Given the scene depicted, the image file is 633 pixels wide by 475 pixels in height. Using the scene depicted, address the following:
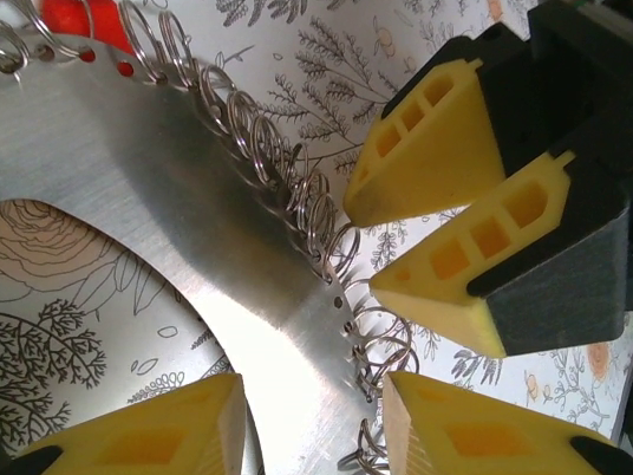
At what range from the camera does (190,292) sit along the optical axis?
0.133 metres

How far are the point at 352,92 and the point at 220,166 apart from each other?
7.5 cm

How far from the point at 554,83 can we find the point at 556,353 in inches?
8.15

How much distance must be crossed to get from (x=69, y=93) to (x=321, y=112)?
0.297 feet

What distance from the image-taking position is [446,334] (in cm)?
13.1

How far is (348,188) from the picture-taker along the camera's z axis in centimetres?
16.4

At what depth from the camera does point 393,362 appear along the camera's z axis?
187mm

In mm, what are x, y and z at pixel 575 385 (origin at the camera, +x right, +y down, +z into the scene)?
(168, 96, 302)

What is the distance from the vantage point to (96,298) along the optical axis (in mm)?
115

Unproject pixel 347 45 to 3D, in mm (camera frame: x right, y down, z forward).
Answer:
(13, -81, 192)

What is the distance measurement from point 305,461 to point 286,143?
108mm

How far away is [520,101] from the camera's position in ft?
0.471

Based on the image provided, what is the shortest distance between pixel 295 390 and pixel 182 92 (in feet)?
0.334

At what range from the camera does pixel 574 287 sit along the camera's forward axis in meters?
0.109

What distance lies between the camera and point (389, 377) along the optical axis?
0.088m

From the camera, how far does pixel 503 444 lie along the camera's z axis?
7.2 centimetres

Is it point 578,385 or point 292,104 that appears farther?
point 578,385

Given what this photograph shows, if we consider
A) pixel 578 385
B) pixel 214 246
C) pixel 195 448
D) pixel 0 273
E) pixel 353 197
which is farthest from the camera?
pixel 578 385

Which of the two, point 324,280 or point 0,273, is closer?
point 0,273

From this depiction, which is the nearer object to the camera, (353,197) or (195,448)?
(195,448)

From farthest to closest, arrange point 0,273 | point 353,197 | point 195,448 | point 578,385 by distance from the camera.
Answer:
point 578,385 → point 353,197 → point 0,273 → point 195,448

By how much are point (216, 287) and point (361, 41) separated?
0.416 ft

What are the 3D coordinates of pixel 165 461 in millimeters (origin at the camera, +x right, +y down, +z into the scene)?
(-22, 32, 66)
